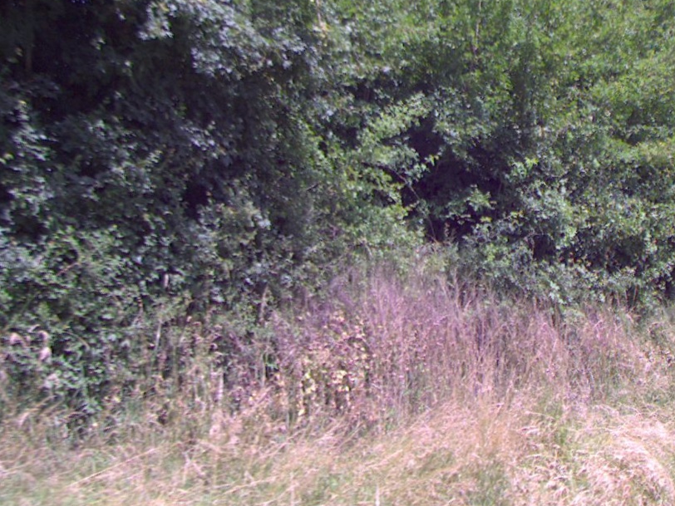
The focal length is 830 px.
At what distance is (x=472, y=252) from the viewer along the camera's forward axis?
30.5ft

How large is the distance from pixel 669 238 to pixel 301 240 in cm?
697

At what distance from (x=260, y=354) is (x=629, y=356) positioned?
513cm

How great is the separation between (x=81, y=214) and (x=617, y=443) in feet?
15.4

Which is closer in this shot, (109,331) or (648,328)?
(109,331)

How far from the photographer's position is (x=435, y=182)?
10608 millimetres

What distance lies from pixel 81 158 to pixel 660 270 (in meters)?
7.59

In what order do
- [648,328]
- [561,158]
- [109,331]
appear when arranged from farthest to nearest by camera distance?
[648,328] > [561,158] > [109,331]

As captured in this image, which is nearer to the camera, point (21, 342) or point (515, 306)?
point (21, 342)

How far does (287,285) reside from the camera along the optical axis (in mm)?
7738

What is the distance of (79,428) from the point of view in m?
6.39

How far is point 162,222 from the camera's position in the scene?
7.07 metres

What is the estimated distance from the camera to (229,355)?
7292mm

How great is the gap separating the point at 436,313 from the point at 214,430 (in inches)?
138

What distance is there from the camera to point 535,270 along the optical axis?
938 cm

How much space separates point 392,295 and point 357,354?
1.10m

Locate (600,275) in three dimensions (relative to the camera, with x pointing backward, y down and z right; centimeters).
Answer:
(-1021, 27, 334)

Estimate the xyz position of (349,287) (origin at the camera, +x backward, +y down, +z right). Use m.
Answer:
(-7.96, 0.32, 0.13)

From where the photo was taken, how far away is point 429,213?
1020 centimetres

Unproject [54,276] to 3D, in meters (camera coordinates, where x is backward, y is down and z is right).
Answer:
(-6.16, 0.17, -2.02)

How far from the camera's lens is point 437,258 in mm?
9141

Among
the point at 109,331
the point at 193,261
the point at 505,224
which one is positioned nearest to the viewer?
the point at 109,331

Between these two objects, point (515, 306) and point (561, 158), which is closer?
point (515, 306)
